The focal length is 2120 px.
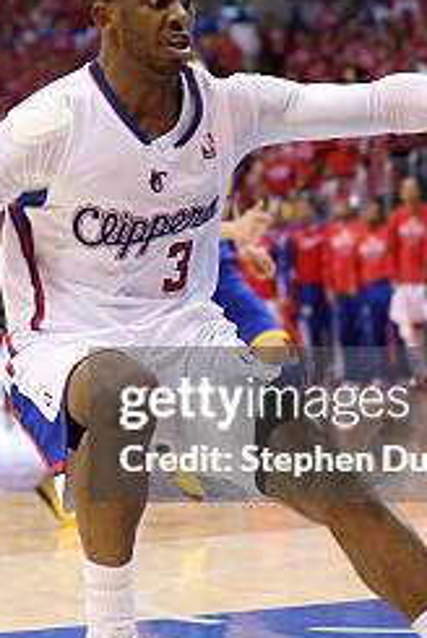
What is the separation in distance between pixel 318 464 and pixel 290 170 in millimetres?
17298

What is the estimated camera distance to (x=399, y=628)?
22.5 feet

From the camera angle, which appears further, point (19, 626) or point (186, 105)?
point (19, 626)

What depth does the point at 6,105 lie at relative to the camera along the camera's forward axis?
28.5 m

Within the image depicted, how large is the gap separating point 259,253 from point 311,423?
420 centimetres

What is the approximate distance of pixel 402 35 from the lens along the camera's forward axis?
2761 centimetres

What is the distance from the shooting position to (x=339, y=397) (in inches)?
282

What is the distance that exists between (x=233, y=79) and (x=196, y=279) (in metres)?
0.52

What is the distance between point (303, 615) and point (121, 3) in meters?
2.79

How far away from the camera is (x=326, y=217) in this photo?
65.0 feet

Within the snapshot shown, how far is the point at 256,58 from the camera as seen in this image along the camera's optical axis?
29.7 metres

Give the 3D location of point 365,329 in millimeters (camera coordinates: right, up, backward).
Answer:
(1344, -90, -18734)

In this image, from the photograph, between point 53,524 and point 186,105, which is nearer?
point 186,105

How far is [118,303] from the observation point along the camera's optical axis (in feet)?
17.3

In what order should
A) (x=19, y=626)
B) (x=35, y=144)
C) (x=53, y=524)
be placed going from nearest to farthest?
(x=35, y=144)
(x=19, y=626)
(x=53, y=524)

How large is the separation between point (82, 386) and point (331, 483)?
642 millimetres

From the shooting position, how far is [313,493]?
5097 millimetres

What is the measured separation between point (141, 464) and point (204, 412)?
0.27 metres

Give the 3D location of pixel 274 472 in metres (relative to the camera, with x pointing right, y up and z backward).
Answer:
(0.15, -0.37, -5.13)

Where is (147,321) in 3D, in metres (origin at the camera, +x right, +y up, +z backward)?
(-0.17, -0.01, -5.28)

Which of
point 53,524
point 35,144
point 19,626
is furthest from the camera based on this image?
point 53,524

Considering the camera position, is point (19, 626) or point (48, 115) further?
point (19, 626)

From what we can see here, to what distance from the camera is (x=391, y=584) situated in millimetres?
5094
